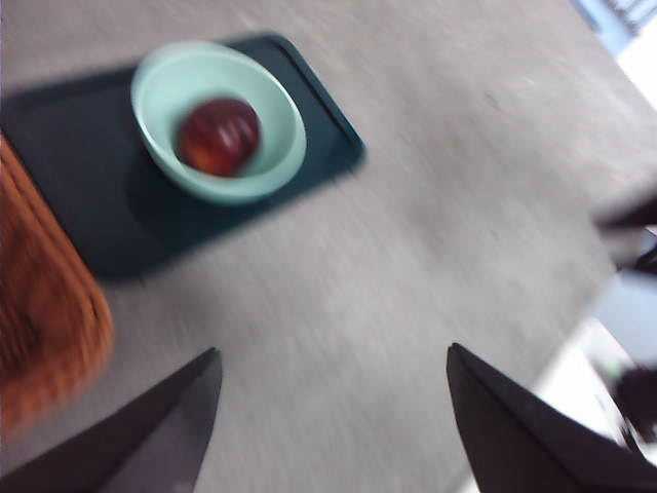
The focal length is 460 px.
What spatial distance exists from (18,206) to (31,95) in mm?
137

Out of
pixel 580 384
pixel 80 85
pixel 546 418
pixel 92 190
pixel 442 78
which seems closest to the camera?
pixel 546 418

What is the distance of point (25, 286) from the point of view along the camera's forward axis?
27.5cm

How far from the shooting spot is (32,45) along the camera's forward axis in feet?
1.194

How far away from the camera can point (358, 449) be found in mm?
346

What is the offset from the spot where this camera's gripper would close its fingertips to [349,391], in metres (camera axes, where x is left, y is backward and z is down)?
(-0.009, -0.236, 0.082)

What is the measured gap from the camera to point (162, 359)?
1.030 feet

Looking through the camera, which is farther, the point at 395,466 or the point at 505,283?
the point at 505,283

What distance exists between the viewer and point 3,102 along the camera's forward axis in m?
0.333

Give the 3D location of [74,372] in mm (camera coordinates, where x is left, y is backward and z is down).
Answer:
(132, -237, 63)

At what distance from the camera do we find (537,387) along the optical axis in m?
0.439

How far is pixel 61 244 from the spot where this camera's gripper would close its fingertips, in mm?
204

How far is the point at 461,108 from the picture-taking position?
0.559 m

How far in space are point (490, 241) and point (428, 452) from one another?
0.739ft

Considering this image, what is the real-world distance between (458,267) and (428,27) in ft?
1.089

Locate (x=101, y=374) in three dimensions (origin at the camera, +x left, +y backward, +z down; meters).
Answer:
(0.149, -0.296, 0.080)

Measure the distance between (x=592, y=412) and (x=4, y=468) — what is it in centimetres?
47.7

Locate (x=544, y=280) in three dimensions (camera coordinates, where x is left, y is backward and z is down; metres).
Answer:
(-0.223, -0.500, 0.036)

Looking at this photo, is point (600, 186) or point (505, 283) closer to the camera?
point (505, 283)

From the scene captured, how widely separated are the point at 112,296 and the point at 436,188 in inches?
12.72

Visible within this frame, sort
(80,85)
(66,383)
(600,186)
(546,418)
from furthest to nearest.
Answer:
(600,186) → (80,85) → (66,383) → (546,418)

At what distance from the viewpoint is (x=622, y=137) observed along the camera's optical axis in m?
0.693

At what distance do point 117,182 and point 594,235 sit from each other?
52.7cm

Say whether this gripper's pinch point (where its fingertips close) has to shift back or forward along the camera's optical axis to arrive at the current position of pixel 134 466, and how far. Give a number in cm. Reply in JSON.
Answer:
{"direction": "back", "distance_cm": 4.3}

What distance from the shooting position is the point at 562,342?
476 mm

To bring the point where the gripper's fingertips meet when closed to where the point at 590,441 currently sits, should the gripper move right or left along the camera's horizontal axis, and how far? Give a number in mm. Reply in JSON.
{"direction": "right", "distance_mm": 41}

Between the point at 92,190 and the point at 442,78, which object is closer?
the point at 92,190
